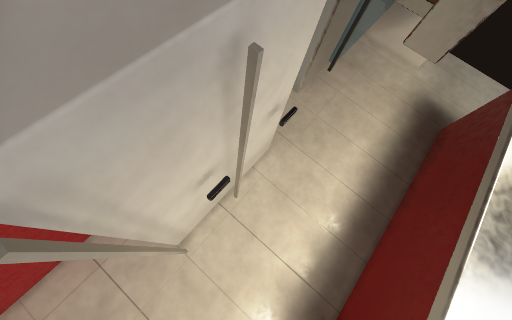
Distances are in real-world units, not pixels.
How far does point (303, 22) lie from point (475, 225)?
4.095 feet

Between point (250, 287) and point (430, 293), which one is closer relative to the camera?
point (430, 293)

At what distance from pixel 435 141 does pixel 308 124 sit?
4.507 ft

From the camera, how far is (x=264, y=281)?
1.713 metres

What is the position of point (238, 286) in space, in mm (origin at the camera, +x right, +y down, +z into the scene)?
(-132, 953, 1681)

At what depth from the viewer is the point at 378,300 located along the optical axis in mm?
1434

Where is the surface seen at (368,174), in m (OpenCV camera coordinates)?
(1.092, 0.141, 2.165)

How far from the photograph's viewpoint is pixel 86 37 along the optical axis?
1.311 feet

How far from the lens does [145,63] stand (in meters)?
0.405

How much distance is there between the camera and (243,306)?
163.6 cm

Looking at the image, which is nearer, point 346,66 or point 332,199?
point 332,199

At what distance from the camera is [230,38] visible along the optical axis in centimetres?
55.3

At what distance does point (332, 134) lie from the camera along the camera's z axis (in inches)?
90.27

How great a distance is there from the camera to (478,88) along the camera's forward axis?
280.3 cm

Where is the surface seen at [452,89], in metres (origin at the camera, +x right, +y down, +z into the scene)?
(2.417, -0.867, 2.743)

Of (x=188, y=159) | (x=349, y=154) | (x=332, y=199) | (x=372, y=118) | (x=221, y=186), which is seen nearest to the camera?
(x=188, y=159)

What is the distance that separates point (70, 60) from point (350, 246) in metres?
2.080

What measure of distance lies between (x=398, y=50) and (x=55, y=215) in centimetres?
353.3

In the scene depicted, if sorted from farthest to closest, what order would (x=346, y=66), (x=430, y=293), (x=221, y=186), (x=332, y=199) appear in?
(x=346, y=66) > (x=332, y=199) > (x=430, y=293) > (x=221, y=186)

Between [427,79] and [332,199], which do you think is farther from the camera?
[427,79]

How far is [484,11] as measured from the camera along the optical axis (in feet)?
4.417

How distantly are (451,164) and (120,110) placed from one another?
2317mm

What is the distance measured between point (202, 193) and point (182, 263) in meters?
0.749
